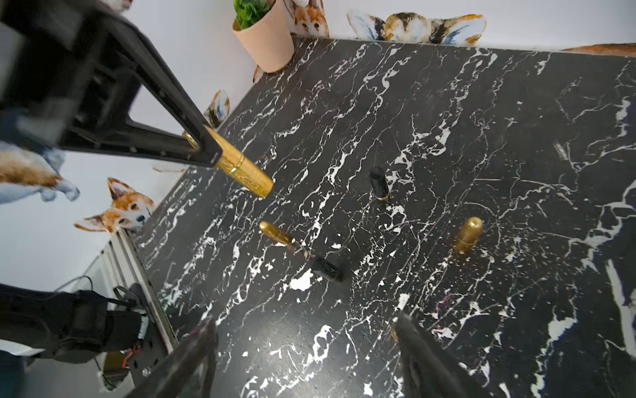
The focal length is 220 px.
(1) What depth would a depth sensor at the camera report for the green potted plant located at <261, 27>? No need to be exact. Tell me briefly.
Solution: 52 centimetres, roughly.
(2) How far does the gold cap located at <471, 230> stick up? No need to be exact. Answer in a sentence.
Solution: I'd say 7 centimetres.
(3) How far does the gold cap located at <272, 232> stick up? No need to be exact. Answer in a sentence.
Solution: Its top is 7 centimetres up.
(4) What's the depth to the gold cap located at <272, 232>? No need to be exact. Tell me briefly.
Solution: About 34 centimetres.
